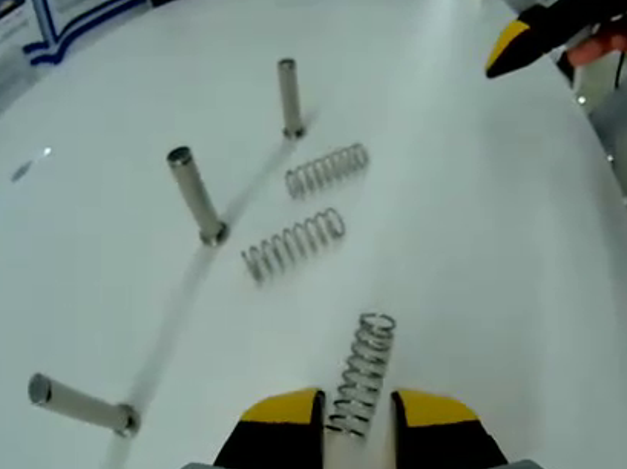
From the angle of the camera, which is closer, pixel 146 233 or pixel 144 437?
pixel 144 437

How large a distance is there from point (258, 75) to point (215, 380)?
29.0 centimetres

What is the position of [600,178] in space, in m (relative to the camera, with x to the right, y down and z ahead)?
(0.230, -0.048, 0.185)

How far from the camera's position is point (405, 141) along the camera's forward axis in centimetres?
21.8

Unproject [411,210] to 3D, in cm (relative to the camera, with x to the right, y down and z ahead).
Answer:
(5.5, -1.4, 17.7)

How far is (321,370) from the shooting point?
128 millimetres

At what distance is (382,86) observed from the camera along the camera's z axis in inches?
10.76

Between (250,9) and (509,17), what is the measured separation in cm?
58.9

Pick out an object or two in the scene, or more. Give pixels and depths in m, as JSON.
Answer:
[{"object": "pins", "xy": [195, 192], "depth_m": 0.146}]

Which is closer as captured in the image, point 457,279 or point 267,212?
point 457,279

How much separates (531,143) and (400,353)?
0.205 m

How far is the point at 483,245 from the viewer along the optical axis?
0.158 meters

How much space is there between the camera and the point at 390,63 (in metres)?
0.309

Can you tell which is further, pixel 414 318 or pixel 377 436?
pixel 414 318

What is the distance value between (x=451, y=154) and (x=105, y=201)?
0.836 feet

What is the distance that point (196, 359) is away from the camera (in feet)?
0.442

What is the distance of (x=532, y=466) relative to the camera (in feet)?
0.144

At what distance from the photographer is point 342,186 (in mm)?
193
